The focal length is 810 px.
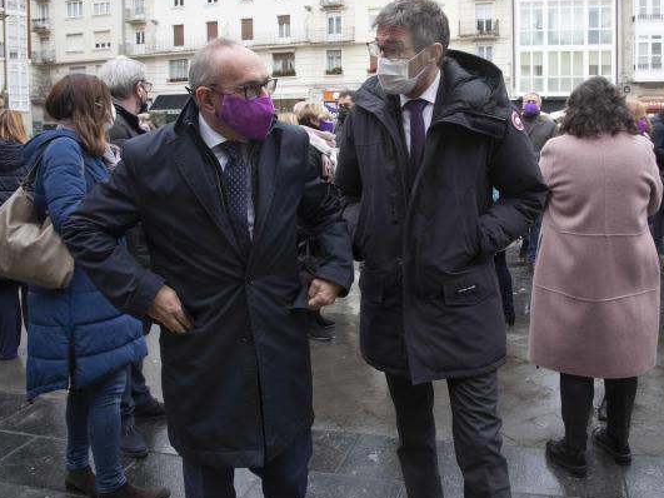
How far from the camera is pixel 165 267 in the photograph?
2801mm

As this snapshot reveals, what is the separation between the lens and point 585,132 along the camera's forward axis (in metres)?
3.84

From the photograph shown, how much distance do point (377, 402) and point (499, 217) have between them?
2156 millimetres

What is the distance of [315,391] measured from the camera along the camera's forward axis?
208 inches

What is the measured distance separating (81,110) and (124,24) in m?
52.9

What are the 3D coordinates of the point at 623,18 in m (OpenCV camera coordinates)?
(16.22, -12.85, 44.51)

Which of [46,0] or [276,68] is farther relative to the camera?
[46,0]

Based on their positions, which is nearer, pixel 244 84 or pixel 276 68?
pixel 244 84

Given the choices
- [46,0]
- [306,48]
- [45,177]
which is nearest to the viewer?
[45,177]

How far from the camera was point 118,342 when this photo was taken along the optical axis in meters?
3.60

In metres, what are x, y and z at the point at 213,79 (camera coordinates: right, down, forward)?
(-0.39, -0.56, 2.72)

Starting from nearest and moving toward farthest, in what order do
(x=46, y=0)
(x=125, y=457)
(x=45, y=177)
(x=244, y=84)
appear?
(x=244, y=84), (x=45, y=177), (x=125, y=457), (x=46, y=0)

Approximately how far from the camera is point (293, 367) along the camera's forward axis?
2814 millimetres

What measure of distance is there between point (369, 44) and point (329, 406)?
2.35 m

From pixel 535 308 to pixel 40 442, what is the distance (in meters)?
2.71

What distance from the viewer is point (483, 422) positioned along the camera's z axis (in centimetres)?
308

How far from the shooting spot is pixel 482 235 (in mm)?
3113

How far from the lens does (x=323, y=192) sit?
2929 mm

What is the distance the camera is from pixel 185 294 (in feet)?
9.03

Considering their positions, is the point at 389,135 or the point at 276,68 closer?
the point at 389,135

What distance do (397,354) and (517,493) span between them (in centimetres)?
100

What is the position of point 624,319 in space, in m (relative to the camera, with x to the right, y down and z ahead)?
(1.41, 0.34, 3.86)

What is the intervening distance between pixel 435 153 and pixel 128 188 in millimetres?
1132
